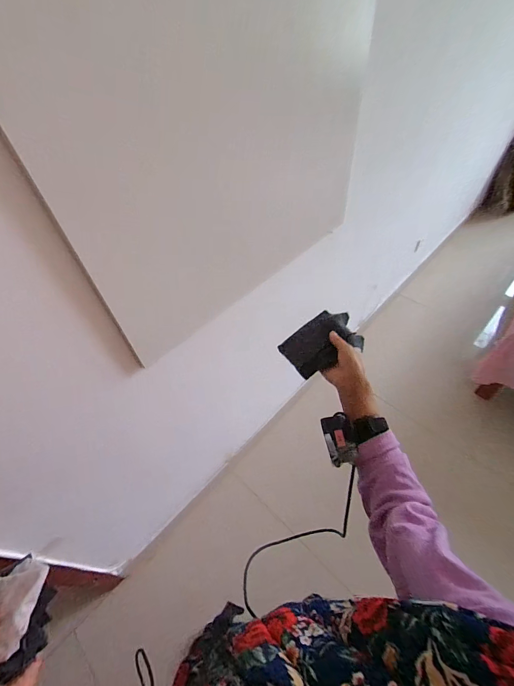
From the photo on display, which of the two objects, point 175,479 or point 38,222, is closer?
point 38,222

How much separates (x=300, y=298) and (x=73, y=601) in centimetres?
165.5

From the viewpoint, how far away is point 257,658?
0.251 m

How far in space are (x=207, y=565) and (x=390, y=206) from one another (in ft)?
6.784

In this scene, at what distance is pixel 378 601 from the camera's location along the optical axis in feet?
0.834

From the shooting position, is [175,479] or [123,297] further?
[175,479]

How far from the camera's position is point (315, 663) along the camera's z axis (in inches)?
9.51

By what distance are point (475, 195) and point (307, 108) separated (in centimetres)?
190.3

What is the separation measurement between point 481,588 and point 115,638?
1.414m

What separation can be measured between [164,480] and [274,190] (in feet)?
4.019

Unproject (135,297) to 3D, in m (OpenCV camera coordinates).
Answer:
(-0.415, -0.156, 1.080)

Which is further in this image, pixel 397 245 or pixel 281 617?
pixel 397 245

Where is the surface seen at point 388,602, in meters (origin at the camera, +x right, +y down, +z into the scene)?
(0.103, 0.203, 0.247)

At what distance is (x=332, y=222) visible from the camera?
992 millimetres

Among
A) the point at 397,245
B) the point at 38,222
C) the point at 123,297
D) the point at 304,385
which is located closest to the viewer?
the point at 38,222

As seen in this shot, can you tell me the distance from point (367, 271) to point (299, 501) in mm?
1312

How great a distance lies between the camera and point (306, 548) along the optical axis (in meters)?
1.345

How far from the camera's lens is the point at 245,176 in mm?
921

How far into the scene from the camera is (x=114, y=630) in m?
1.137

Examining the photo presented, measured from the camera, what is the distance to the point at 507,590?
4.505 feet

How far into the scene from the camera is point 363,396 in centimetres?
51.9

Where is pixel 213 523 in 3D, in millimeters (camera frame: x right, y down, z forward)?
(-195, 809, 1414)

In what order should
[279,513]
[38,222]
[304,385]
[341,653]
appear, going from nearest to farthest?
[341,653] < [38,222] < [279,513] < [304,385]
